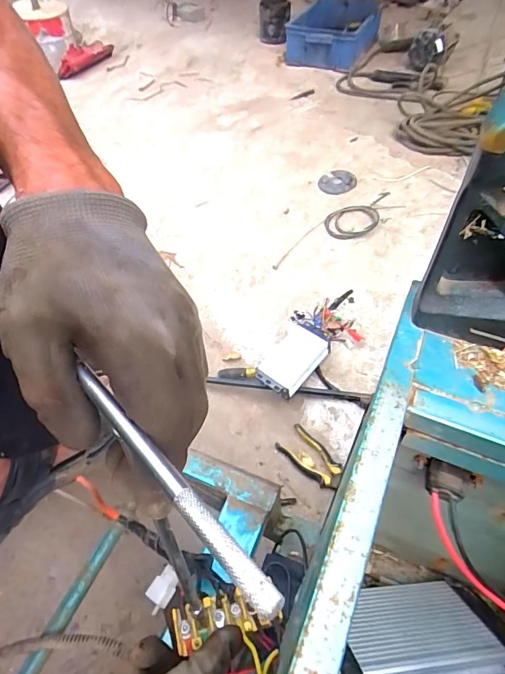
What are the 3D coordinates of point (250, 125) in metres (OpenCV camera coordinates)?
(-0.011, -0.865, 1.718)

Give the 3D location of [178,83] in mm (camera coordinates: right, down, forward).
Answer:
(-351, -1187, 1967)

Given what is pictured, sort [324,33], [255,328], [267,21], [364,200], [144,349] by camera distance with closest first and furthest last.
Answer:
[144,349]
[255,328]
[364,200]
[324,33]
[267,21]

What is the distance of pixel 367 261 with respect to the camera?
1111 mm

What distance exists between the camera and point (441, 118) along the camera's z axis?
1.456 metres

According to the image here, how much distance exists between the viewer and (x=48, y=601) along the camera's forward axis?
2.341ft

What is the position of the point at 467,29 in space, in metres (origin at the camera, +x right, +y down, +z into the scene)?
(0.904, -1.296, 1.793)

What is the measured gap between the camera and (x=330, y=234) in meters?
1.210

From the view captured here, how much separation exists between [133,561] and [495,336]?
0.690 metres

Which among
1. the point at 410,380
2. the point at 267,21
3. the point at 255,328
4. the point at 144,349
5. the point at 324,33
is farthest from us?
the point at 267,21

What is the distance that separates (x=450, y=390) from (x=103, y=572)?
27.70 inches

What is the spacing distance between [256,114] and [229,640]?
1824 millimetres

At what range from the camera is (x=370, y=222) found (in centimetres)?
118.1

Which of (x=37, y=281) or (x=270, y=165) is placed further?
(x=270, y=165)

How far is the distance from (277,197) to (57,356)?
1.248 metres

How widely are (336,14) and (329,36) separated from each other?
290 millimetres

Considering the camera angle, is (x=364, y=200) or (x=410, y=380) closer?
(x=410, y=380)

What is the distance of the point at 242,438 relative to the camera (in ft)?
2.925

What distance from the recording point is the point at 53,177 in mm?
204

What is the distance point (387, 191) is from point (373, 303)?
0.450m

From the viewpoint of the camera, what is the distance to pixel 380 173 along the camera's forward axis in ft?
4.360

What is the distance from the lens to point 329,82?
5.909 ft

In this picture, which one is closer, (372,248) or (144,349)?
(144,349)
